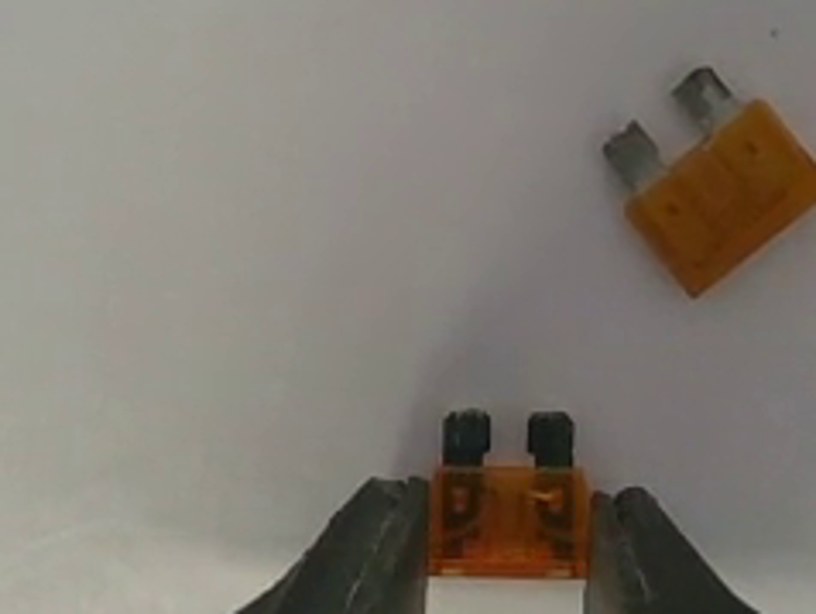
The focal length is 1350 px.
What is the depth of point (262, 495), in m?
0.152
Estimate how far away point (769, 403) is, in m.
0.149
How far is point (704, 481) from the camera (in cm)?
15.2
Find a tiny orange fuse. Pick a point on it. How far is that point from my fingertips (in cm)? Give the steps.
Where the fingertips would meet: at (479, 515), depth: about 14.9 cm
Tiny orange fuse: at (708, 207), depth: about 14.1 cm
Forward = object depth - fingertip depth = 14.1 - 14.9 = -0.8 cm
Right of the fingertips: about 2.4 cm
Down from the fingertips: about -3.3 cm
Total distance = sqrt(forward^2 + right^2 + down^2) = sqrt((-0.8)^2 + 2.4^2 + (-3.3)^2) = 4.2 cm
